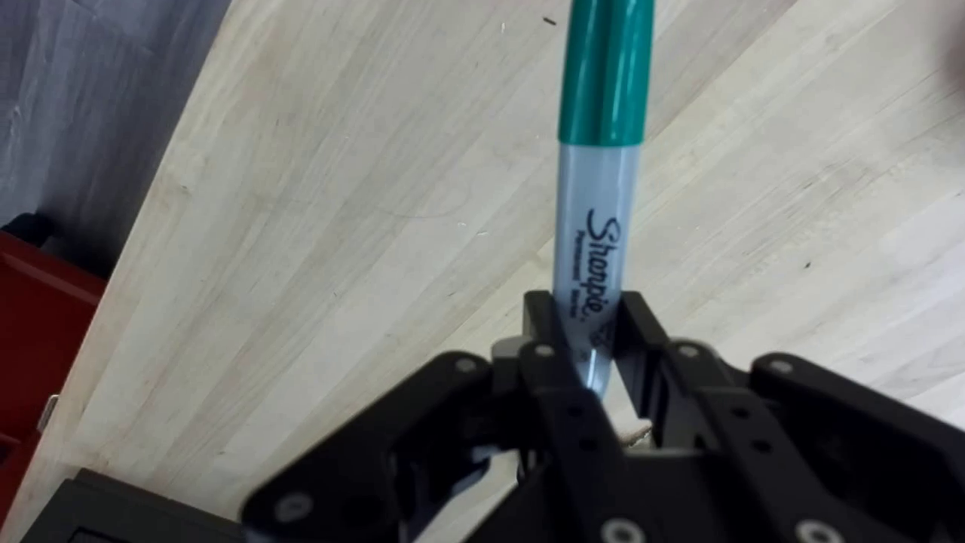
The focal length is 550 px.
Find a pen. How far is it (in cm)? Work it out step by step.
Location: (611, 23)
Edge pixels: (557, 191), (632, 198)
Apparent size = sqrt((632 - 557)^2 + (198 - 191)^2) = 75 px
Real size: about 1.9 cm
Depth = focal length * real size / apparent size = 550 * 1.9 / 75 = 13.9 cm
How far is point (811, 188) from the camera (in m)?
0.35
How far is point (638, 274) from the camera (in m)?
0.40
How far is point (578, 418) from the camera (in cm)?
9.6
